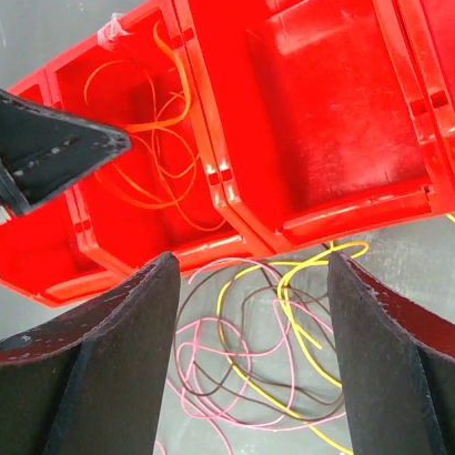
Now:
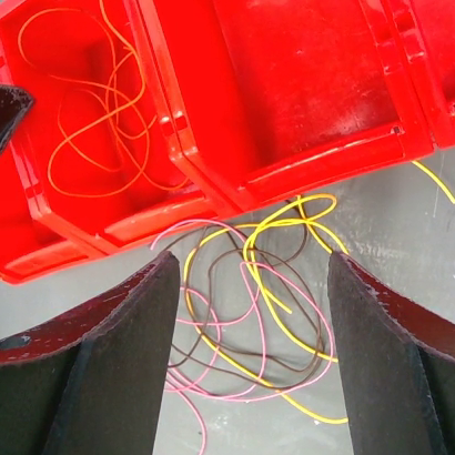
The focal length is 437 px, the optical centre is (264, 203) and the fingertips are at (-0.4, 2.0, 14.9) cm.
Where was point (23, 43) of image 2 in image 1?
[87, 92]
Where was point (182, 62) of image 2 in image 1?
[228, 116]
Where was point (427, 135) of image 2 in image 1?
out of view
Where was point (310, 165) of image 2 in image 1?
[343, 215]
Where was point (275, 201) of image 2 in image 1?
[309, 245]
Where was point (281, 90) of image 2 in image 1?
[315, 139]
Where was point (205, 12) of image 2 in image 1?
[247, 66]
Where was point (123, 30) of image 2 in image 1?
[167, 76]
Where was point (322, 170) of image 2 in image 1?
[355, 219]
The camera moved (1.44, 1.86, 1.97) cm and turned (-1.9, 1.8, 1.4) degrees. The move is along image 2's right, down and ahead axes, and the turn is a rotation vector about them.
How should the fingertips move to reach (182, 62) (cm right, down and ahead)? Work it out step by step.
Same point in image 1: (228, 116)
Lens distortion: small
Corrected for the turn = (228, 116) rotated by (1.9, -1.8, -1.4) degrees = (212, 102)
Disparity in y = 102 - 62 = 40 px
Pixels from centre = 102 - 203 = -101 px
Depth = (focal length · move down - pixels from centre · move ahead) / disparity = (437 · 1.86 - (-101) · 1.97) / 40 = (812.82 - (-198.97)) / 40 = 1011.79 / 40 = 25.3 cm
Right of the camera = (x - centre x) · depth / focal length = (182 - 264) · 25.3 / 437 = -4.7 cm
Down from the camera = (y - centre y) · depth / focal length = (62 - 203) · 25.3 / 437 = -8.2 cm
From the fingertips = (right, down, depth) - fingertips = (-4.7, -8.2, 25.3) - (-0.4, 2.0, 14.9) = (-4.3, -10.2, 10.4) cm
If I closed now, would that point be between the fingertips? no
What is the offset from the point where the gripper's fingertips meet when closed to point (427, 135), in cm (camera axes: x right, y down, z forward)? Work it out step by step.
Same point in image 1: out of view, so can't triangulate
Estimated depth ≈ 21.8 cm
Right of the camera = (x - centre x) · depth / focal length = (427 - 264) · 21.8 / 437 = 8.1 cm
Down from the camera = (y - centre y) · depth / focal length = (135 - 203) · 21.8 / 437 = -3.4 cm
From the fingertips = (right, down, depth) - fingertips = (8.1, -3.4, 21.8) - (-0.4, 2.0, 14.9) = (8.5, -5.4, 6.9) cm
If I closed now, would that point be between the fingertips? no
